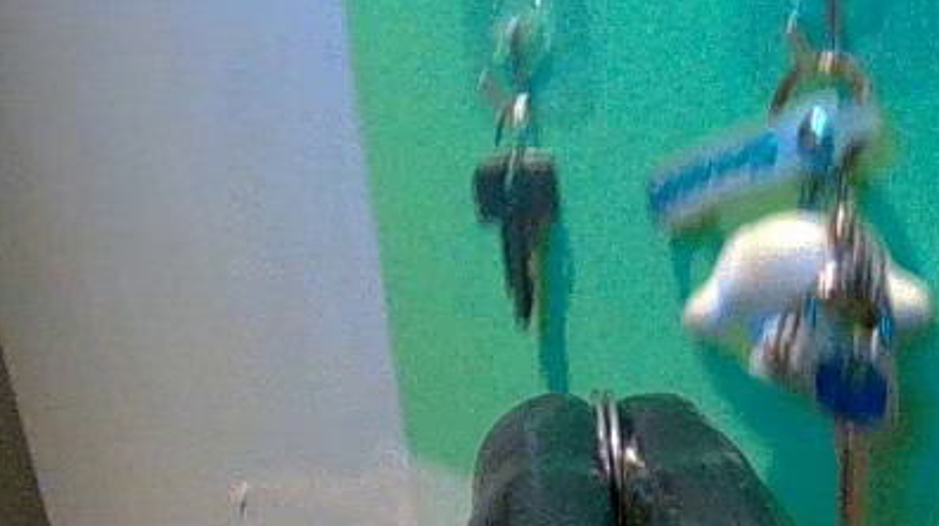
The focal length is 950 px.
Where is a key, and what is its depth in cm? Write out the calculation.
Position in the image: (513, 183)
Edges: (512, 150), (528, 318)
Size in the image = √((528 - 512)² + (318 - 150)²) = 169 px
Actual size ≈ 5.0 cm
Depth = focal length · actual size / size in the image = 950 · 5.0 / 169 = 28.1 cm
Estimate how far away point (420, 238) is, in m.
0.337
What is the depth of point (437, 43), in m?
0.303
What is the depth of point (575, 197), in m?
0.274
